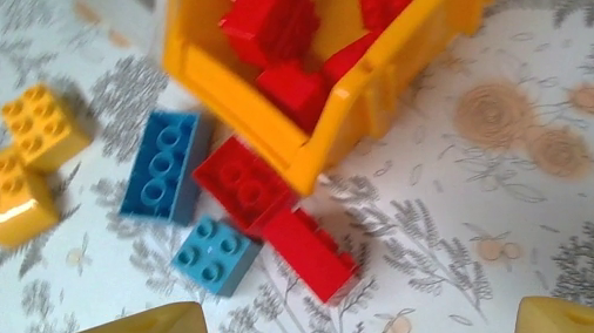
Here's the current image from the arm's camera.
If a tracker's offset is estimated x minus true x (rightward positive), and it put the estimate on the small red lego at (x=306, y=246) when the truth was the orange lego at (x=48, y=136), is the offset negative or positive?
Positive.
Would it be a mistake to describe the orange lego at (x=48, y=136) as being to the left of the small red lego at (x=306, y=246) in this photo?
No.
